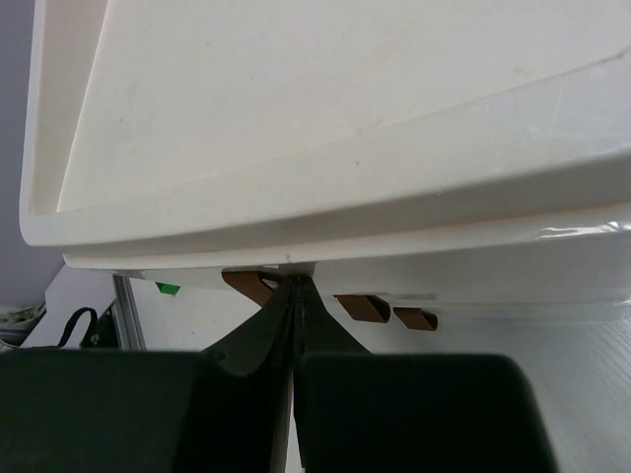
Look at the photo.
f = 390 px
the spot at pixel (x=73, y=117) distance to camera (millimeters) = 208
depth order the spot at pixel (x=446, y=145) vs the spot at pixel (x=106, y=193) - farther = spot at pixel (x=106, y=193)
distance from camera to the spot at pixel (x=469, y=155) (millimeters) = 68
